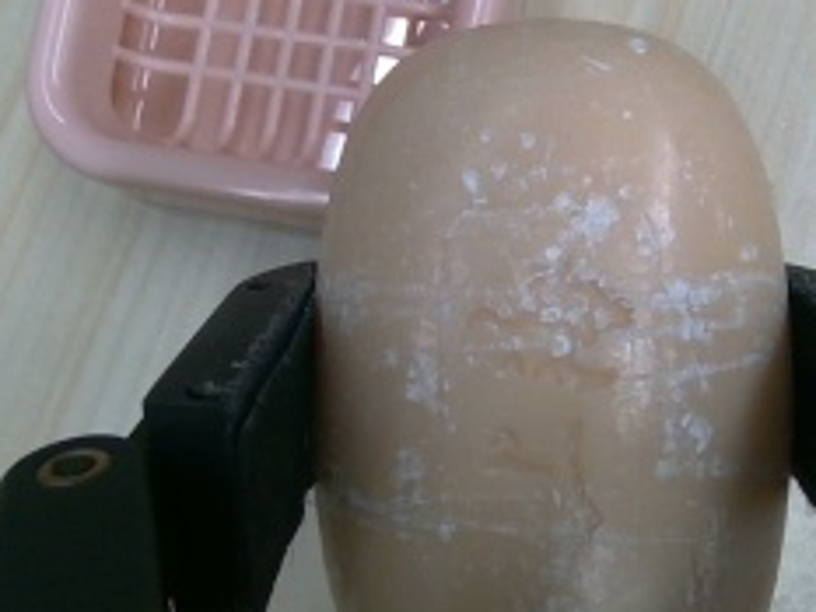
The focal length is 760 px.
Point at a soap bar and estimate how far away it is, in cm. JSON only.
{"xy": [555, 365], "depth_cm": 7.4}
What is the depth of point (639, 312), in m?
0.075
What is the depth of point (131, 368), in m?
0.166
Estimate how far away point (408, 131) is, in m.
0.081
